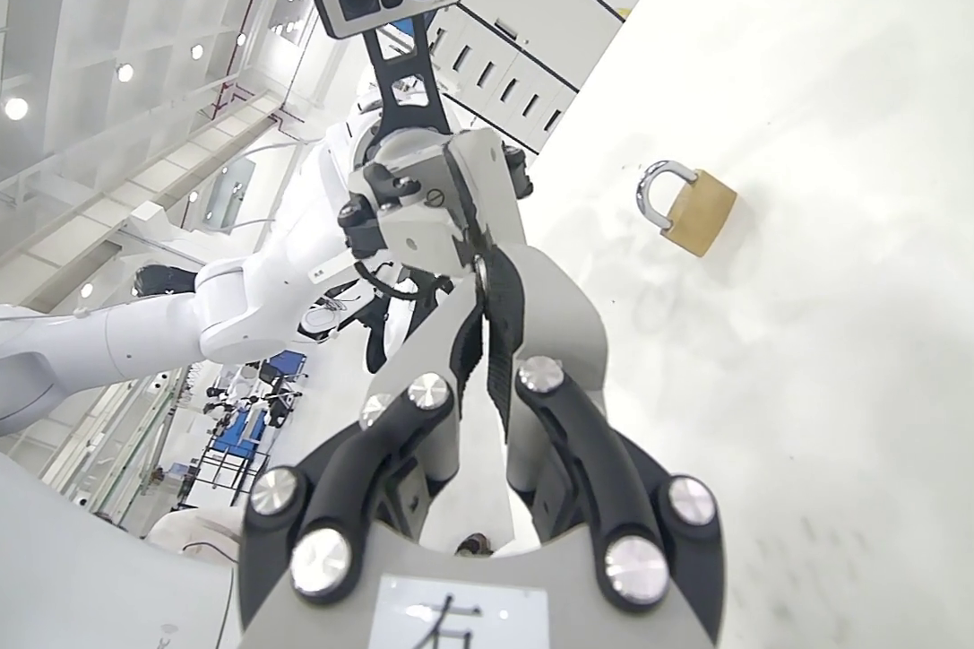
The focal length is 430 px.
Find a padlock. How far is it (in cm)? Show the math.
Position in the image: (698, 212)
Edges: (661, 234), (703, 170)
Apparent size = sqrt((703 - 661)**2 + (234 - 170)**2) = 77 px
Actual size ~ 4.3 cm
Depth = focal length * actual size / apparent size = 430 * 4.3 / 77 = 24.0 cm
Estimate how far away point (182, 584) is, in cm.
35.6
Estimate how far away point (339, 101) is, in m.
5.92
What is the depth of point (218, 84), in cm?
557.9
